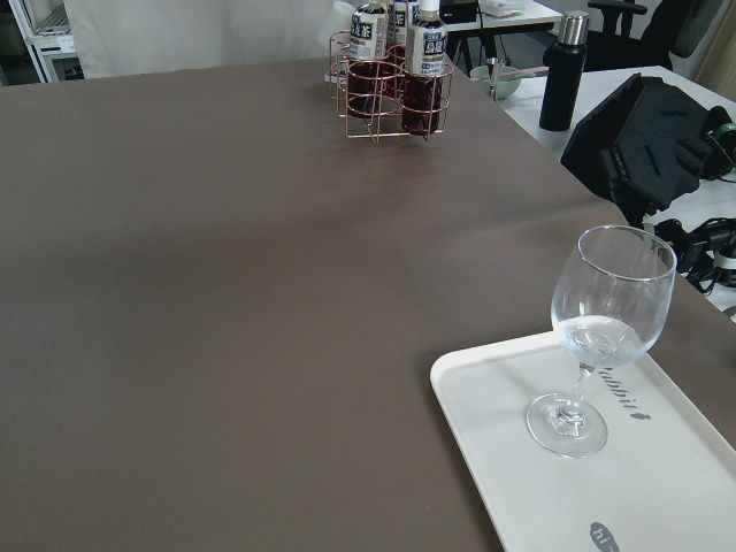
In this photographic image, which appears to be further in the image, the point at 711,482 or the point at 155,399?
the point at 155,399

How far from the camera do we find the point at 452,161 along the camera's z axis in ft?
2.95

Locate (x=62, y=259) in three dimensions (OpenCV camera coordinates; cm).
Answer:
(-40.8, -2.0, 70.6)

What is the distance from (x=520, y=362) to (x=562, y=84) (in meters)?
0.85

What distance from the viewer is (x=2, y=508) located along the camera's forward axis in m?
0.43

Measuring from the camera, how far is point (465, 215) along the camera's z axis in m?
0.77

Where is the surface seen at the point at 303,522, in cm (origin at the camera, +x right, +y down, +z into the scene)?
(-5.3, 19.7, 42.1)

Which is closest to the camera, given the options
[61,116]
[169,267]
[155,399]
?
[155,399]

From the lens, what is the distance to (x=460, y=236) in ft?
2.38

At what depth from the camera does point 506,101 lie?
4.483 feet

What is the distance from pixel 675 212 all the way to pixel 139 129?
3.322 ft

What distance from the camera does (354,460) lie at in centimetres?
46.4

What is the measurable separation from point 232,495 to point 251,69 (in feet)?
3.67

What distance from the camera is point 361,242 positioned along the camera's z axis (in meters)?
0.72

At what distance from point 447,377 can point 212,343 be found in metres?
0.26

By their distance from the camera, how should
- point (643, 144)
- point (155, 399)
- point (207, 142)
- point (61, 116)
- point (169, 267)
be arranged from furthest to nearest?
point (61, 116) → point (207, 142) → point (643, 144) → point (169, 267) → point (155, 399)

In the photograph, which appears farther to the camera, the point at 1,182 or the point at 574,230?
the point at 1,182

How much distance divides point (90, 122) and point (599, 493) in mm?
1102

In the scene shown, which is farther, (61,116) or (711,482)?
(61,116)

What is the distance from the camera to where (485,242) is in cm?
71.5

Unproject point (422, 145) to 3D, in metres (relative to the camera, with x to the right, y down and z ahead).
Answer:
(0.095, -0.231, 0.951)

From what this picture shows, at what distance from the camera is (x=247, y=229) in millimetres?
751

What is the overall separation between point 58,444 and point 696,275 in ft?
2.67
